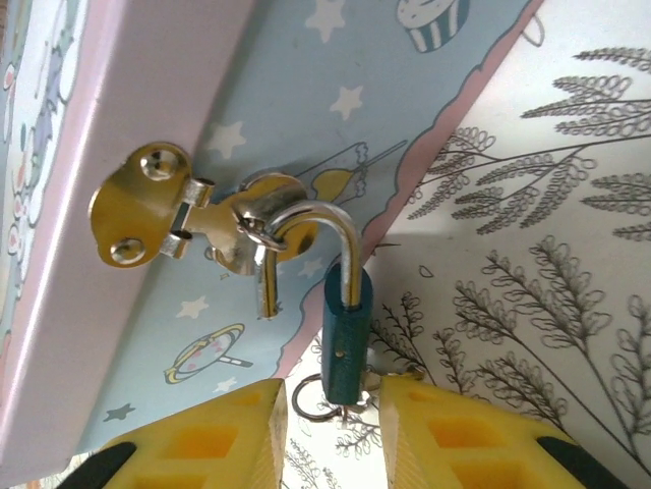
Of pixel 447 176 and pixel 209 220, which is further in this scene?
pixel 447 176

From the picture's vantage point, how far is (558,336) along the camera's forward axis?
7.5cm

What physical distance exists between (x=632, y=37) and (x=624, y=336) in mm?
53

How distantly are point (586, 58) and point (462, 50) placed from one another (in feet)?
0.076

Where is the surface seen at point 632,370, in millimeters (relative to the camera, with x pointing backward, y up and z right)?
(-67, -21, 52)

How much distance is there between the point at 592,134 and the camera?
7.4 centimetres

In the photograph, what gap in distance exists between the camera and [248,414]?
73 millimetres

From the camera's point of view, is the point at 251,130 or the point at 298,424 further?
the point at 298,424

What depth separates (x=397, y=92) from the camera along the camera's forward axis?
0.262 feet

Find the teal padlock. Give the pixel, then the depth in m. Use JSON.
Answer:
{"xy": [346, 336], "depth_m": 0.088}

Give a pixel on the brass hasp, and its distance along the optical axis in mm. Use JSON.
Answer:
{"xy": [193, 209], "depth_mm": 70}

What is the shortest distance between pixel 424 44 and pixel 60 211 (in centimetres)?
7.1

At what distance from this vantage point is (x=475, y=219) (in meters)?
0.089

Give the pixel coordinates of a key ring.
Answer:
[303,405]

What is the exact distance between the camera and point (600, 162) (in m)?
0.073

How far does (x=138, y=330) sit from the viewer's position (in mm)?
84

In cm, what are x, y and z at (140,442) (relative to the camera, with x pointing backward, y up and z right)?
(-6.5, -3.3, -3.1)

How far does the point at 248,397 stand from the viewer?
3.17 inches

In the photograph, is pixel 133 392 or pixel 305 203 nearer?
pixel 305 203

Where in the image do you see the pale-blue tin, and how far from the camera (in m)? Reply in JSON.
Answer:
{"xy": [407, 112], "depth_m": 0.084}

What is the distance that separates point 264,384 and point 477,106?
0.078 metres
